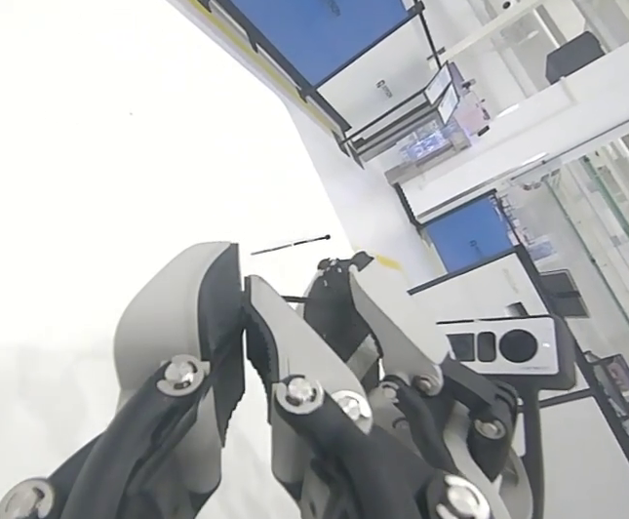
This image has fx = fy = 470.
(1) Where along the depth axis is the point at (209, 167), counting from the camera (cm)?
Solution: 40.2 cm
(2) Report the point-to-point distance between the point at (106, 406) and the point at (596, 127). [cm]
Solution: 412.2 cm
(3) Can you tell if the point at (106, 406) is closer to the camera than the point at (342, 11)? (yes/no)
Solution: yes
